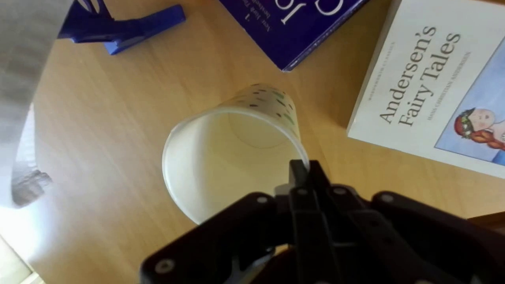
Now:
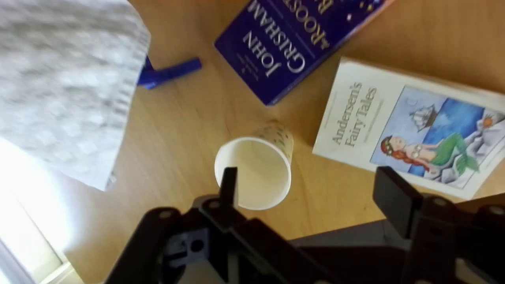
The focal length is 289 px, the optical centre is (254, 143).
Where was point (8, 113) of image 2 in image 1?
out of view
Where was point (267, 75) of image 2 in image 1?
[284, 21]
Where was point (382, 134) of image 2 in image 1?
[459, 107]
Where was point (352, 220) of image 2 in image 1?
hidden
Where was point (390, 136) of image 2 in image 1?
[472, 109]
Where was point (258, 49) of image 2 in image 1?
out of view
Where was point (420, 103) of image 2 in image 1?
out of view
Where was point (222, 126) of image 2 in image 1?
[217, 103]
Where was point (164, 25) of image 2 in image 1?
out of view
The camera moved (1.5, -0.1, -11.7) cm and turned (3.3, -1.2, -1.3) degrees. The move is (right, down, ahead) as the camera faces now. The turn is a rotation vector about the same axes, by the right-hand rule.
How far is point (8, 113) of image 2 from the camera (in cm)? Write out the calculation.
Match in image 1: out of view, so can't triangulate
Estimated depth ~ 20.4 cm
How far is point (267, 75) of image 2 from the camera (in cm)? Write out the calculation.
Match in image 1: (284, 21)
Lens distortion: small
Without the rotation = (284, 21) rotated by (-3.3, 1.2, 1.3) degrees = (292, 41)
Parallax in y = 41 - 75 = -34 px
Pixels from centre = 41 - 143 = -102 px
Depth = (focal length * move down - pixels from centre * move ahead) / parallax = (289 * (-0.1) - (-102) * (-11.7)) / (-34) = (-28.9 - 1193.4) / (-34) = -1222.3 / (-34) = 35.9 cm
